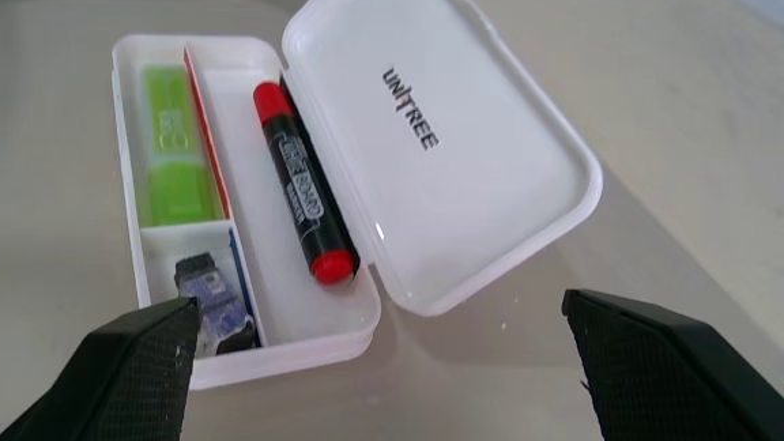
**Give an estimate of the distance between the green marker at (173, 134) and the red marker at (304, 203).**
It's about 2.9 in.

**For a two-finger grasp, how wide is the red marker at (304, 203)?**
About 0.7 in, judging by the image.

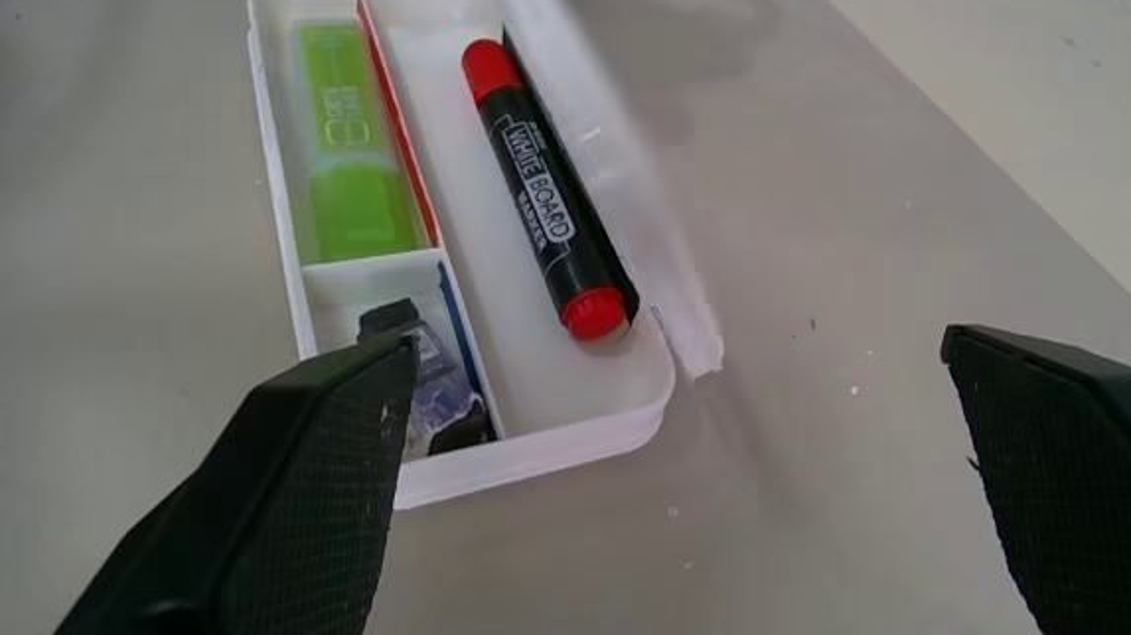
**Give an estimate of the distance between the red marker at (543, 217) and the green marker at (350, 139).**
It's about 2.6 in.

